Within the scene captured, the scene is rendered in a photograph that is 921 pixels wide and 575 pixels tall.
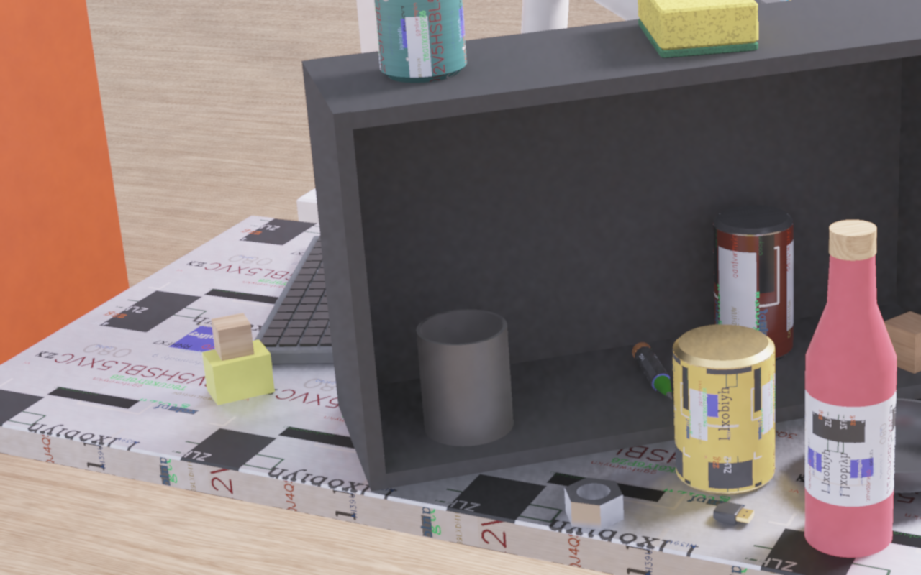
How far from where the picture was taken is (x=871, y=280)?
1142 mm

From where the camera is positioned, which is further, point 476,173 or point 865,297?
point 476,173

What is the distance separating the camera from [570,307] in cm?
149.8

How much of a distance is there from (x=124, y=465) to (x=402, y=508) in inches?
10.43

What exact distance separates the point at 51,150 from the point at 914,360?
6.084 feet

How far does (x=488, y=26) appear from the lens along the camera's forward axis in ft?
17.565

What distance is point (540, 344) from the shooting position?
150.4 cm

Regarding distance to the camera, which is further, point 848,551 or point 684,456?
point 684,456

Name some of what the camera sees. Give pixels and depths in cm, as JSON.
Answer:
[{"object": "can", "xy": [755, 272], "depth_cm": 143.5}, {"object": "cube", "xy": [232, 336], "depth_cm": 149.0}]

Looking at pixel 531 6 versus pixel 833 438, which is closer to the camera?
pixel 833 438

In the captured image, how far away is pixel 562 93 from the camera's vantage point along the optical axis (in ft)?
4.118

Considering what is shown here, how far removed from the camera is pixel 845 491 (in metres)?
1.180

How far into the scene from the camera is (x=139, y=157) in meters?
4.327

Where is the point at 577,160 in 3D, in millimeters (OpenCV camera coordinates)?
(98, -106, 1452)

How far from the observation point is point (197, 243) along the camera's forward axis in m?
3.708

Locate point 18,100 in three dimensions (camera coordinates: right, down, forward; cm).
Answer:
(-72.1, -30.6, 283.4)

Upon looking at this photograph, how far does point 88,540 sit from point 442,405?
4.360ft

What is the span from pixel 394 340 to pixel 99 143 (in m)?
1.688
